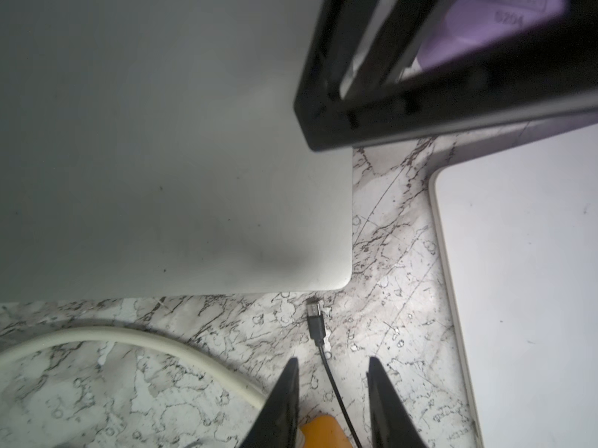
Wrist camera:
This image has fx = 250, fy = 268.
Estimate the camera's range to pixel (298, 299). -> Approx. 14.8 centimetres
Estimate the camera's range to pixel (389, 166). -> Approx. 13.8 centimetres
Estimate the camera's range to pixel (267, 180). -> Approx. 13.0 centimetres
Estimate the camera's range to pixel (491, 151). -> Approx. 13.4 centimetres
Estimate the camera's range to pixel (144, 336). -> Approx. 14.8 centimetres
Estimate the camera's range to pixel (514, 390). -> Approx. 13.5 centimetres
